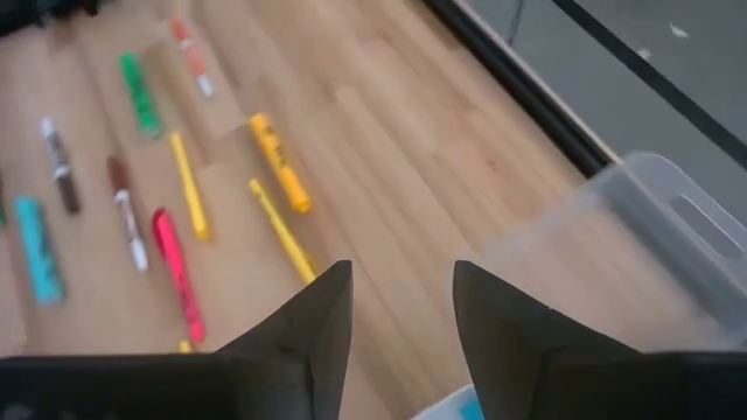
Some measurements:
Reaching the green marker at (144, 104) means the fingers travel 265 mm to the left, 21 mm up and 341 mm forward.
The along-axis distance from the fingertips to the thin yellow marker at (201, 226) works out to 235 mm.
Compared with the jaws, the thin yellow marker at (201, 226) is off to the left.
